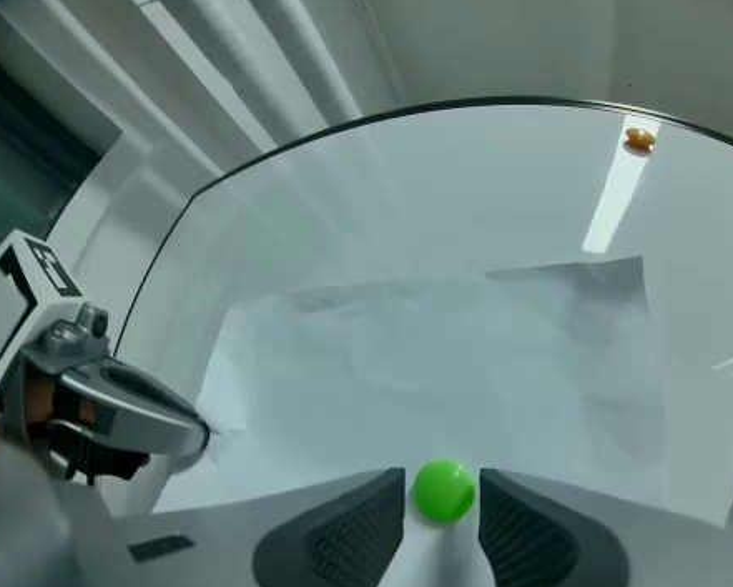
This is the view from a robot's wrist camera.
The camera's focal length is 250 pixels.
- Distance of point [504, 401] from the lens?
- 10.2 centimeters.
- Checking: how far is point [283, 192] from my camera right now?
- 33.1 centimeters.
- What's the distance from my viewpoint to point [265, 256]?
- 26.9 centimeters.
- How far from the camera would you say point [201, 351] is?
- 25.1 centimeters.
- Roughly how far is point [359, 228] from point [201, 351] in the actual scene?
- 20.3 centimeters.
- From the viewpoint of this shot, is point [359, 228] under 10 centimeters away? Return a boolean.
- False
